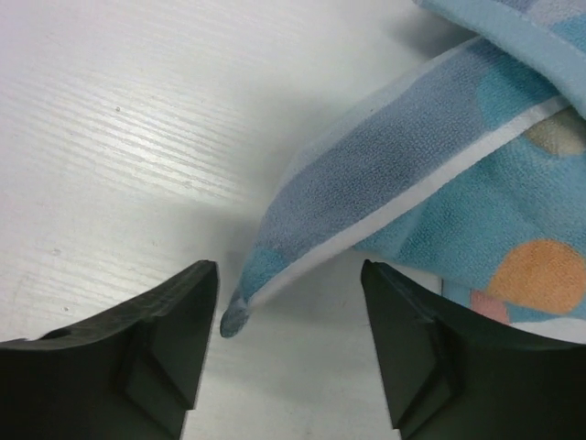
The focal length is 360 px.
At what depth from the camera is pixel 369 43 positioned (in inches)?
6.39

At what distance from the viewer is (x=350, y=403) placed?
0.18 metres

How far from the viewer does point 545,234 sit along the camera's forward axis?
15.5 cm

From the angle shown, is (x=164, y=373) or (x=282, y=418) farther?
(x=282, y=418)

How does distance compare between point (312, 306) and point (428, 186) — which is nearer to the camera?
point (428, 186)

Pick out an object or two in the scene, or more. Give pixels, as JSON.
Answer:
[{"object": "light blue towel", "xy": [476, 165]}]

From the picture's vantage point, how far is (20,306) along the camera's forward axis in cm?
16.0

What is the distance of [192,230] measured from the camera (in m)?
0.17

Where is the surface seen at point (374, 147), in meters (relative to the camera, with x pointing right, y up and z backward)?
(0.031, 0.027, -0.135)

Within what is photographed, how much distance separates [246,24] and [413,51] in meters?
0.08

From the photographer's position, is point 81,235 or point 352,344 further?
point 352,344

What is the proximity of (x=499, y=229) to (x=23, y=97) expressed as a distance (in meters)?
0.21

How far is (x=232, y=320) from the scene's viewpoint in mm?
140

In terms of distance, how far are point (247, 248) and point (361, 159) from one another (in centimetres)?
6.7

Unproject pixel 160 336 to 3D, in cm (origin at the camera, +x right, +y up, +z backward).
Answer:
(-3.2, -2.9, -8.7)

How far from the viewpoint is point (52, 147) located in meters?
0.15

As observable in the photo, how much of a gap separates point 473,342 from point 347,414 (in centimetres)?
14.5

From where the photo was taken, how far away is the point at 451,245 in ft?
0.52
